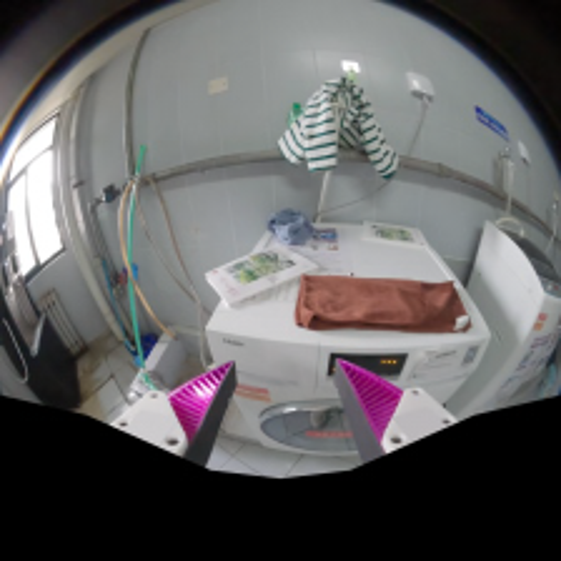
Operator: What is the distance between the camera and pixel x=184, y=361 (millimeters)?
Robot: Somewhere near 1392 mm.
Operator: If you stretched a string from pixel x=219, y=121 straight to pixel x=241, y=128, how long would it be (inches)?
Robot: Roughly 4.4 in.
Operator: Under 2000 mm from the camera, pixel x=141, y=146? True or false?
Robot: true
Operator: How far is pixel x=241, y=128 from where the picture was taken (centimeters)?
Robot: Maybe 70.3 cm.
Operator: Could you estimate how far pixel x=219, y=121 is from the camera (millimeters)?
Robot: About 693 mm.
